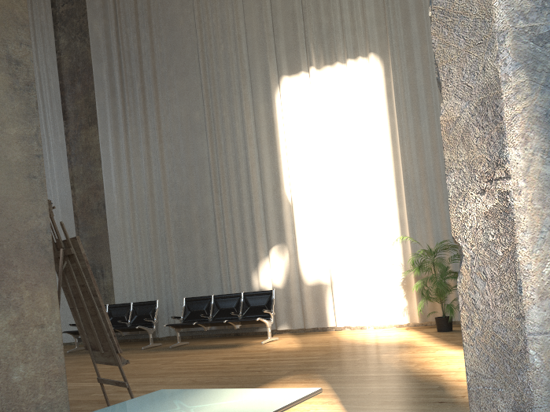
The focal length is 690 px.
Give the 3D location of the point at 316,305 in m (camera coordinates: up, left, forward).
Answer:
(-1.70, -0.71, 11.77)

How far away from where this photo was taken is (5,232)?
4.53m

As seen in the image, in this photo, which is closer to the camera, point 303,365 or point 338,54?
point 303,365

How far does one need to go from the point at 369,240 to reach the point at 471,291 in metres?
9.47

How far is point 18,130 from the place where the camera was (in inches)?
188

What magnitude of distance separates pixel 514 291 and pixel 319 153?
10.1 meters

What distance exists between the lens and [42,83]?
1485 cm

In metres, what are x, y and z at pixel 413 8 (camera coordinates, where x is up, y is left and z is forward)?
(3.03, -2.13, 11.26)

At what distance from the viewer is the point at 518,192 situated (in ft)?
5.79

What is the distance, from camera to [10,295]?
4.48m

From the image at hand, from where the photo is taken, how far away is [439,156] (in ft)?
35.8

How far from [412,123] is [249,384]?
584cm

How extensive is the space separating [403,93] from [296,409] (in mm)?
6989

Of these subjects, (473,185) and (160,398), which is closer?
(473,185)

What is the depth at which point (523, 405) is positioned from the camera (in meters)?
1.76

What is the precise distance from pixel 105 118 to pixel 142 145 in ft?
3.80

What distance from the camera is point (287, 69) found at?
40.0ft

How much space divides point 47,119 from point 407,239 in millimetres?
8191

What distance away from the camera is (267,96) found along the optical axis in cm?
1236

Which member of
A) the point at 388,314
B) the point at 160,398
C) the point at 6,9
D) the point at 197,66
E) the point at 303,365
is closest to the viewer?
the point at 160,398

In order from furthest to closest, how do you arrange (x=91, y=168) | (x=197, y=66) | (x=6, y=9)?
1. (x=91, y=168)
2. (x=197, y=66)
3. (x=6, y=9)

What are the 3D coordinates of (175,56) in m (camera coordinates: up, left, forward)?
(2.79, 1.88, 13.24)

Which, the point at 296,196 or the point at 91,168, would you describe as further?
the point at 91,168
